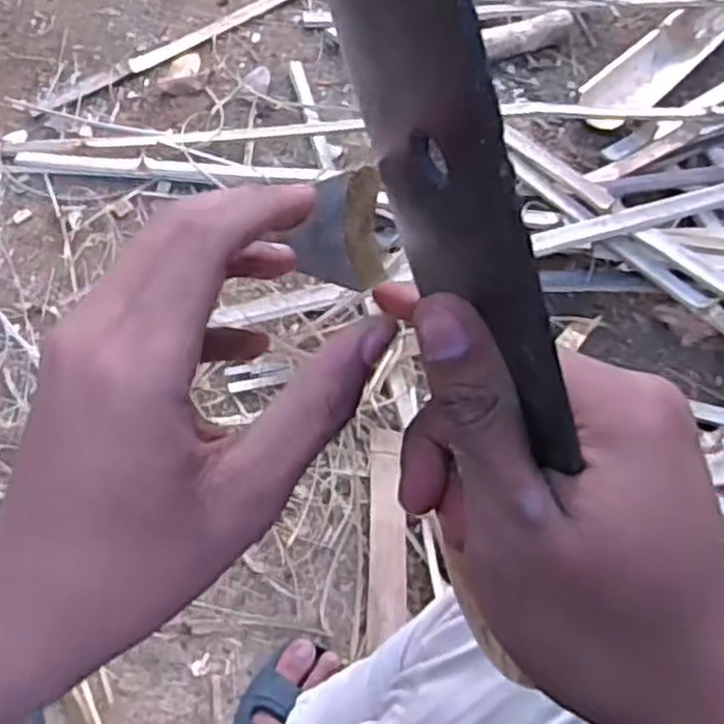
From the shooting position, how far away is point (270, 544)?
0.880 meters

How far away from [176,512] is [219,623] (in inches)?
27.11

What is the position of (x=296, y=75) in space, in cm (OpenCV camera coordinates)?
(-11.8, -50.2, 125.4)

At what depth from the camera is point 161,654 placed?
2.661 ft

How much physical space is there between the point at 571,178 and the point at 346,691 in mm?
823

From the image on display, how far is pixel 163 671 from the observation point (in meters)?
0.803

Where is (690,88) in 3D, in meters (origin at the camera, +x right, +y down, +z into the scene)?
(0.575, -0.506, 1.427)

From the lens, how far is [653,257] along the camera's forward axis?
106.4cm

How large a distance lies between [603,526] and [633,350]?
96.8 cm

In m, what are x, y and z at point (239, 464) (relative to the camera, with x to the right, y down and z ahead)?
(-0.035, 0.027, 0.210)

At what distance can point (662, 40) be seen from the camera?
145.6 centimetres

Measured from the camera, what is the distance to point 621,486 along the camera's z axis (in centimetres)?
20.5

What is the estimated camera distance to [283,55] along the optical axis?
1284 millimetres

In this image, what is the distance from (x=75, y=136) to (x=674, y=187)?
932 mm

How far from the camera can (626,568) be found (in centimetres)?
20.3

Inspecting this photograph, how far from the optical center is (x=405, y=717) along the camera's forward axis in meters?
0.485
